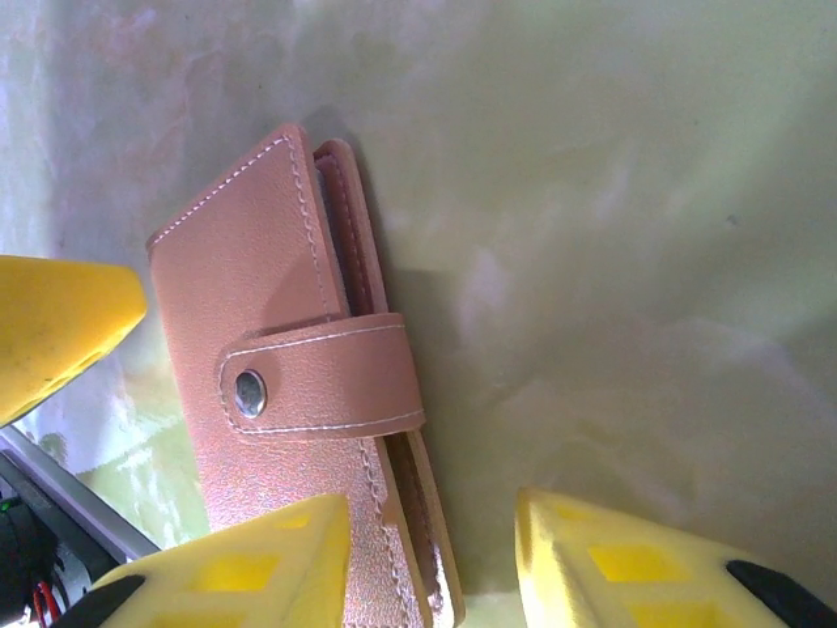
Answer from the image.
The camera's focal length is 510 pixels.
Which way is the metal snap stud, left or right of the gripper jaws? Left.
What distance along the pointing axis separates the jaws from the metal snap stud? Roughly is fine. 0.02 m.
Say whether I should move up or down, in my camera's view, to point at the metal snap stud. Up.
